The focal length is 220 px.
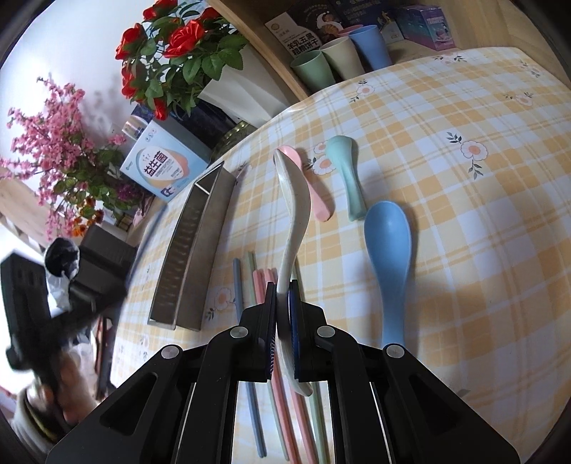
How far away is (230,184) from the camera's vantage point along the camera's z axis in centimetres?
37.4

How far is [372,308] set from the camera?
0.490 feet

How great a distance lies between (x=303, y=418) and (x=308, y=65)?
503 millimetres

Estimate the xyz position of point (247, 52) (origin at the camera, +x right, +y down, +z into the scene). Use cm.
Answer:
(-6.4, -34.4, 30.1)

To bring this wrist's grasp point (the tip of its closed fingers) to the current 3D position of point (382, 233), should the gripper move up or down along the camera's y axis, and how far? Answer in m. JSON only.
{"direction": "up", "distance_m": 0.040}

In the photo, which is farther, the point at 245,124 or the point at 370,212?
the point at 245,124

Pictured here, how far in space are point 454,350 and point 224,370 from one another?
13.9 cm

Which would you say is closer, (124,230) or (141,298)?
(141,298)

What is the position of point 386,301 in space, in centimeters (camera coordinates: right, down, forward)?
(7.0, 4.3, 13.2)

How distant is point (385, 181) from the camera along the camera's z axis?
19.4cm

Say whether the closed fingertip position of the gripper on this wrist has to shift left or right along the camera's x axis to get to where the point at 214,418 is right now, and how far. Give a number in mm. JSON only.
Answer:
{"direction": "left", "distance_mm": 18}

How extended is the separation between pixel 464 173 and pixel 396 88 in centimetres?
21.0

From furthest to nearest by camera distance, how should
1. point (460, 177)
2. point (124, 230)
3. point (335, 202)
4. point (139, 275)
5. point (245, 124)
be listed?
point (124, 230) → point (245, 124) → point (139, 275) → point (335, 202) → point (460, 177)

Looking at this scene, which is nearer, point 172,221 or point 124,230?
point 172,221

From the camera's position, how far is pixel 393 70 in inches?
10.89

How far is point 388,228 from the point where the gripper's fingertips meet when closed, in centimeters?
9.4

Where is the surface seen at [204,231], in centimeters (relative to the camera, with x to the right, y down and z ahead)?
(-11.0, -0.8, 30.2)

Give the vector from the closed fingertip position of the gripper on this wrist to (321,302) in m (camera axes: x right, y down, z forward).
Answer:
(0.032, 0.018, 0.050)

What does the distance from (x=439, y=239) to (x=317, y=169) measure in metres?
0.17

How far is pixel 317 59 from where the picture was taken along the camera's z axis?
311 millimetres

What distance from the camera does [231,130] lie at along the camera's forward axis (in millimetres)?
667

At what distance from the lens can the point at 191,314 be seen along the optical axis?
0.818 ft

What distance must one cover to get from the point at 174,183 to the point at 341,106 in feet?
1.97

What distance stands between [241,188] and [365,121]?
0.22 m

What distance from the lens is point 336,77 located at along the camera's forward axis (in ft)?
1.21

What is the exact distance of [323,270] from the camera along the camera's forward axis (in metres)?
0.19

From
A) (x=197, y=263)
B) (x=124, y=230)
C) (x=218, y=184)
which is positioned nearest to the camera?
(x=197, y=263)
